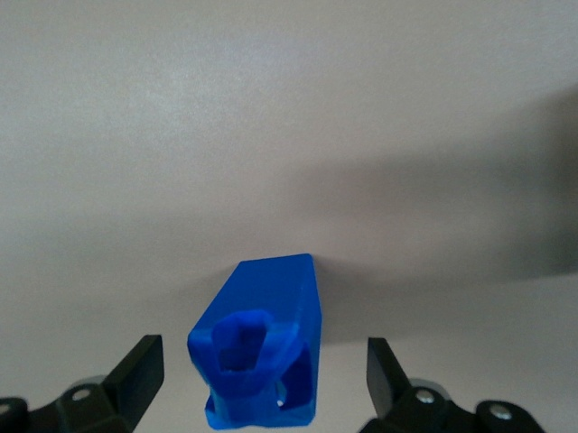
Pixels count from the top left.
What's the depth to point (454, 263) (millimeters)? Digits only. 197
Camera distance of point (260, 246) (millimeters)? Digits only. 207
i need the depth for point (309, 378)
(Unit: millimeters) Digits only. 134
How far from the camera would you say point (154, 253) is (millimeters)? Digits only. 216
